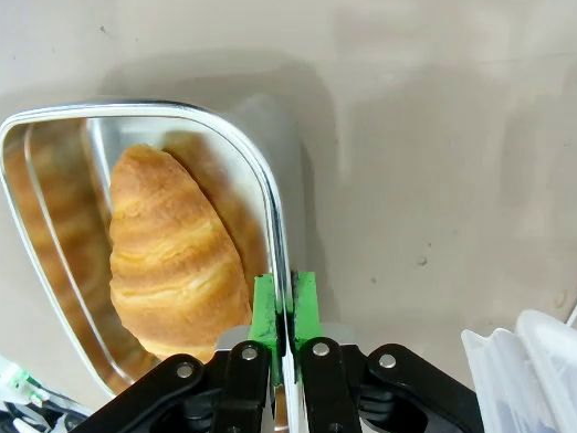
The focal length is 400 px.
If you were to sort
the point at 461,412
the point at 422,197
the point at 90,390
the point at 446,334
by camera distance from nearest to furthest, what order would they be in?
the point at 461,412, the point at 422,197, the point at 446,334, the point at 90,390

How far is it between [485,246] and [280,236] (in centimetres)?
9.9

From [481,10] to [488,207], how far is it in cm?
8.1

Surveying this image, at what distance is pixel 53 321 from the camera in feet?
1.031

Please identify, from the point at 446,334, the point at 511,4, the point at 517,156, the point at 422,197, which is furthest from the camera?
the point at 446,334

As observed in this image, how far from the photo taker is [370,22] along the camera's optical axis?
5.46 inches

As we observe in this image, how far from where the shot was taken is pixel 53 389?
403mm

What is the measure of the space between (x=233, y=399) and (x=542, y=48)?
155 millimetres

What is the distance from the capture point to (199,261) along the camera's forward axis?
0.162m

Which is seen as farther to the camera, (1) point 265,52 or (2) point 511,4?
(1) point 265,52

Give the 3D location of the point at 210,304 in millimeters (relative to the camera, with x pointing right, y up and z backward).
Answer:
(-33, -37, -165)

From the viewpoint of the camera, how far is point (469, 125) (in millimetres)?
145

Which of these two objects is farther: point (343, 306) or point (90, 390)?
point (90, 390)

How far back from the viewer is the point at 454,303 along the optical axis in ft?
0.601

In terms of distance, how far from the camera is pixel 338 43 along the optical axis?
0.146 meters

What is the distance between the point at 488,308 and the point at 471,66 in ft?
0.376

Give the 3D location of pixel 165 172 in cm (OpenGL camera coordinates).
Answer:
(-5.1, 1.8, -16.0)

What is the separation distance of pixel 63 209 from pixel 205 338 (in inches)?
3.76

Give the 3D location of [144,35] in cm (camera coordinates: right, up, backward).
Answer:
(-6.7, 8.4, -16.7)

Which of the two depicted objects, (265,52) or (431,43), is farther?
(265,52)

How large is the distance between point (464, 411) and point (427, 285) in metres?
0.108

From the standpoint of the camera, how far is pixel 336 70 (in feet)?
0.497

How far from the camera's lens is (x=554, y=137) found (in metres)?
0.135
